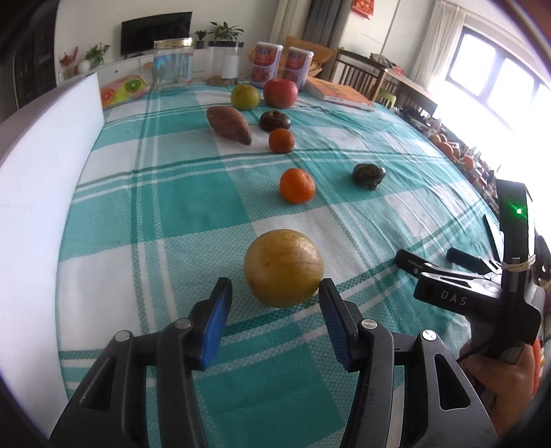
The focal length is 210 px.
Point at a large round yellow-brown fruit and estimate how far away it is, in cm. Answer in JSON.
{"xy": [283, 268], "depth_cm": 10.1}
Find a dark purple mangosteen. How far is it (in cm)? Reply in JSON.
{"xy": [274, 120], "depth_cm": 27.1}
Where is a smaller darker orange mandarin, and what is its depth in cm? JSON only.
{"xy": [281, 141], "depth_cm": 23.9}
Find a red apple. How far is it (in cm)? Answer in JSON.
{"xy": [280, 91], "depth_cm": 32.4}
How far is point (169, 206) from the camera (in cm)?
17.0
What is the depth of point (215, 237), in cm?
16.1
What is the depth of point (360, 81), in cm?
166.5
